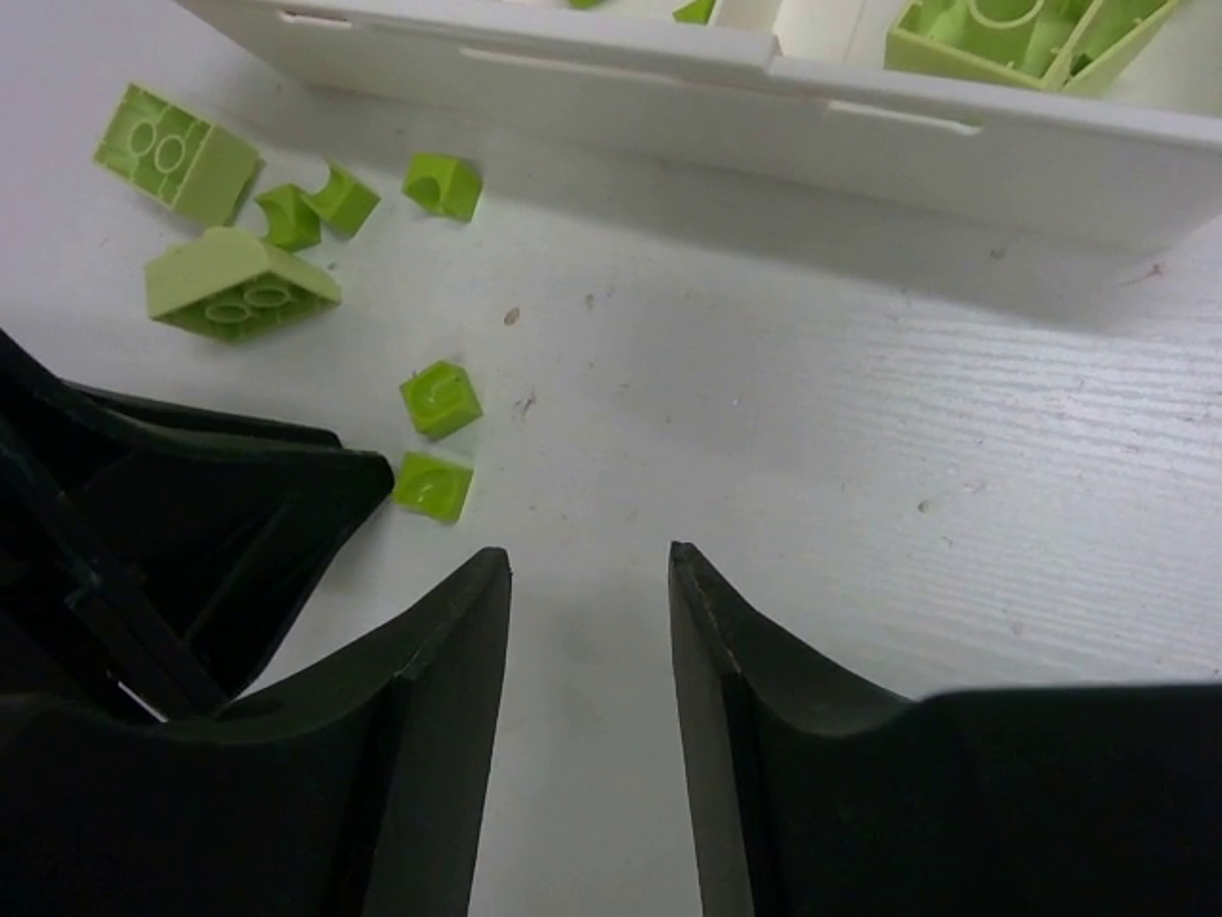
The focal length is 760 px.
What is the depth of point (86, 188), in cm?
29.1
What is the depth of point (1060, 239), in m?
0.174
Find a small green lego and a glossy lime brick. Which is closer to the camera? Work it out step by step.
Small green lego: at (172, 153), depth ≈ 25.2 cm
Glossy lime brick: at (430, 488), depth ≈ 21.6 cm
Depths: 21.6 < 25.2
Answer: glossy lime brick
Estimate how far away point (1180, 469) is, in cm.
16.3
